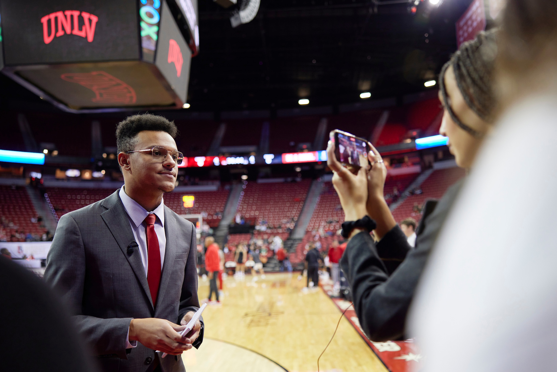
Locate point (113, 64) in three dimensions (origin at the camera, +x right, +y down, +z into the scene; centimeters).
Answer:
(-139, -101, 254)

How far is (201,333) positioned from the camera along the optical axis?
63.8 inches

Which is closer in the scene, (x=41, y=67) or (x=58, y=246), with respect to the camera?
(x=58, y=246)

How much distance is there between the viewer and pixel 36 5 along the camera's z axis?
2.42m

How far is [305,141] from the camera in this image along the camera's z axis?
22156 millimetres

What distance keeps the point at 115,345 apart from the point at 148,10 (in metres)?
2.53

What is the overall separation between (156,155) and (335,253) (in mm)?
6894

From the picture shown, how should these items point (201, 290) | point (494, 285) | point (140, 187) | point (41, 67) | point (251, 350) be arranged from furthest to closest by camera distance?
1. point (201, 290)
2. point (251, 350)
3. point (41, 67)
4. point (140, 187)
5. point (494, 285)

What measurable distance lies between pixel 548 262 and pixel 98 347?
149cm

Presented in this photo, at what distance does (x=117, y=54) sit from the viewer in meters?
2.50

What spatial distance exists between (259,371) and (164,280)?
2813 mm

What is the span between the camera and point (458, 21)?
210 inches

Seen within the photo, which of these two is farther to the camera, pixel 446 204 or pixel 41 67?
pixel 41 67

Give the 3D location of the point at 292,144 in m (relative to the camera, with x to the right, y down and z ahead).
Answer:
(1.01, -3.05, 22.22)

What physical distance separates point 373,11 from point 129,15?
949 centimetres

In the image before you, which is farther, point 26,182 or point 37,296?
point 26,182

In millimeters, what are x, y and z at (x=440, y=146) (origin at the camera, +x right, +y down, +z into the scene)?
(9741, -2374, 18188)

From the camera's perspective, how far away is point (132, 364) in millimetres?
1338

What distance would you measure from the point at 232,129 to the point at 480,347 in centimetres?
2303

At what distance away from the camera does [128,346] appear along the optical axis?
125 centimetres

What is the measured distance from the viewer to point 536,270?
441mm

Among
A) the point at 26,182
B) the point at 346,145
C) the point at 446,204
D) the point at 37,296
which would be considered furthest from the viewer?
the point at 26,182

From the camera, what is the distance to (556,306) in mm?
427
